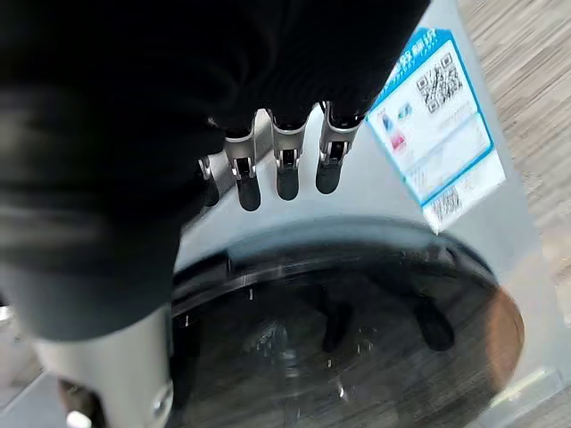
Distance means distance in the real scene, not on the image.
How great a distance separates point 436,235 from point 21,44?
27.0 centimetres

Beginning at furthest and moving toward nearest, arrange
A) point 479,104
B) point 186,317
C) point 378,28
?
point 186,317 → point 479,104 → point 378,28

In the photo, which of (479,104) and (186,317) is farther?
(186,317)

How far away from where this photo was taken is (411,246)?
0.241 metres

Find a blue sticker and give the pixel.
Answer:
(434, 134)

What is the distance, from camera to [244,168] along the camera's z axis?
157 mm

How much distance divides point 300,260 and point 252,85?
17.9cm

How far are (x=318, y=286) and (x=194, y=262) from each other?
0.114m

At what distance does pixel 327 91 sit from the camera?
81 millimetres

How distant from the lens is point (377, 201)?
218mm

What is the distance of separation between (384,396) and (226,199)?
321mm

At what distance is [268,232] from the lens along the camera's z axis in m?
0.225

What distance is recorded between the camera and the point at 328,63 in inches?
2.77

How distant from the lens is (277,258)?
0.237 metres

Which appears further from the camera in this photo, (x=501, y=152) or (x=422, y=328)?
(x=422, y=328)

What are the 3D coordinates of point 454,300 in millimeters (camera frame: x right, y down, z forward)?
(168, 68, 259)

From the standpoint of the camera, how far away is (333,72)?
0.074 meters

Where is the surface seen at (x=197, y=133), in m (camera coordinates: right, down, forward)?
(-0.017, -0.021, 0.063)
